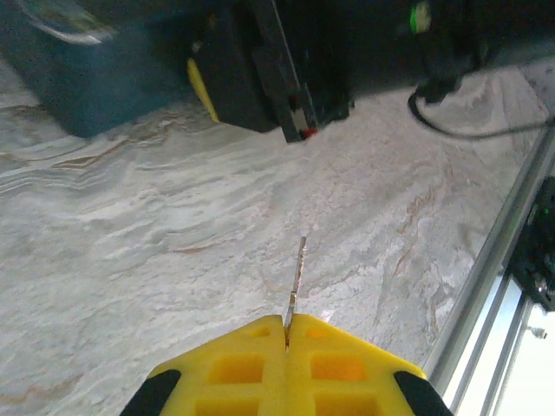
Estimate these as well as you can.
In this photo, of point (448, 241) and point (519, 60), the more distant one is point (448, 241).
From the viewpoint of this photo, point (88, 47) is 5.1 inches away.
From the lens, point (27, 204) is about 6.8 inches away.
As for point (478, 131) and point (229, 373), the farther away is point (478, 131).
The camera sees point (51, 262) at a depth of 6.7 inches.
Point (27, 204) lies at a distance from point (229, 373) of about 6.2 inches.
